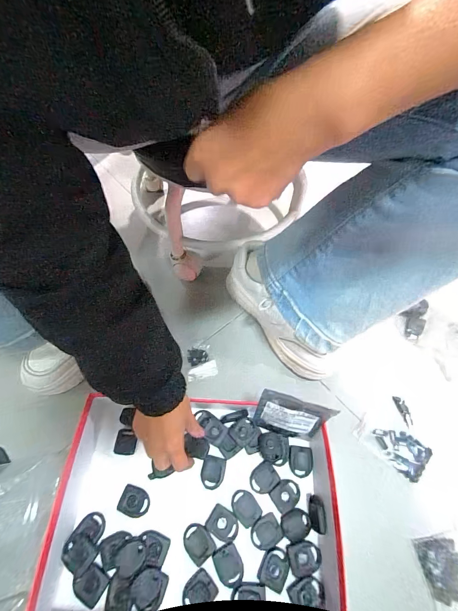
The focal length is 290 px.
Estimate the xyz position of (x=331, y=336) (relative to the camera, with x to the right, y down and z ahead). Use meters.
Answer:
(0.134, 0.040, 0.377)

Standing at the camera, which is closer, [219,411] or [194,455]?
[194,455]

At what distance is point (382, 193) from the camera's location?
0.253m

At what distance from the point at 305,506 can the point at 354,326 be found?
24.5 cm

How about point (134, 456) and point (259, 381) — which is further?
point (259, 381)

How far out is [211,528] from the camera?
35.9cm

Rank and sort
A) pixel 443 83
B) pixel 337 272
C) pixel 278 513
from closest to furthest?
pixel 443 83 → pixel 337 272 → pixel 278 513

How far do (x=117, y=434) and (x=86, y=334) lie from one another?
207mm

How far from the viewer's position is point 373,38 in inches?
6.05

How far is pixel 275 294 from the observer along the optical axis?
1.325ft

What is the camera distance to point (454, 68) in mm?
157

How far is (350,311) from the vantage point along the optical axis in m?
0.344

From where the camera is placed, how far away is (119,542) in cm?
34.8

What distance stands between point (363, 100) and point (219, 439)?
39.8 cm

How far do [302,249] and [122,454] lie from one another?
0.368m

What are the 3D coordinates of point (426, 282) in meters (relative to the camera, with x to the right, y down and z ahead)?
(0.195, -0.023, 0.286)

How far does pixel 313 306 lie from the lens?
1.219ft

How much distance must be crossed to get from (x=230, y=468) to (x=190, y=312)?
25.7 centimetres

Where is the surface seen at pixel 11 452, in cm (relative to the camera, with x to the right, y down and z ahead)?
(-30.6, 20.8, 40.6)

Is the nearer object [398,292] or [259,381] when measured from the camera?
[398,292]

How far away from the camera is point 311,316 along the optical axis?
378 millimetres

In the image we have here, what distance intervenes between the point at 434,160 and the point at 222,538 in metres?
0.447

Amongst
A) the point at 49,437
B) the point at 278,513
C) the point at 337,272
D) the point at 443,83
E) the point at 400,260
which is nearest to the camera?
the point at 443,83
